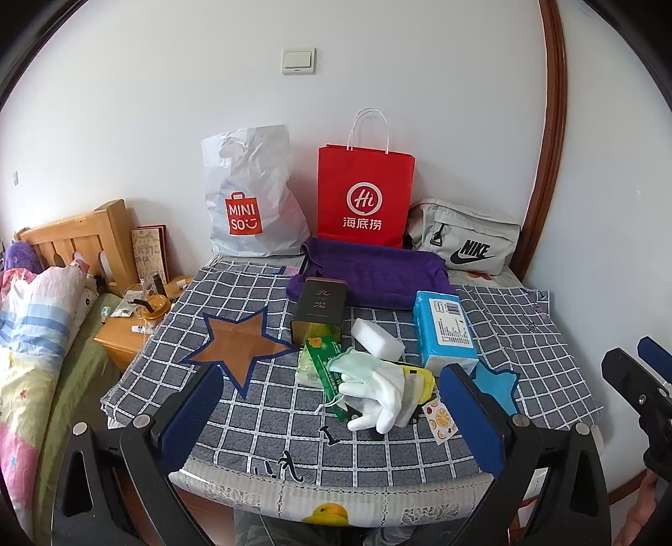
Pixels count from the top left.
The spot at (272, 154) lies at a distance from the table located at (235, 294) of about 30.3 cm.
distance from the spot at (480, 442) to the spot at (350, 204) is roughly 59.6 cm
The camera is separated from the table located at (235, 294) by 51.6 cm.
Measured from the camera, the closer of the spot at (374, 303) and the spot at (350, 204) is the spot at (374, 303).
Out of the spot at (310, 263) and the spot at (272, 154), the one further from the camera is the spot at (310, 263).
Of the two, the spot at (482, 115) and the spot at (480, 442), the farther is the spot at (482, 115).
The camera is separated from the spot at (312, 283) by 46.0 cm.
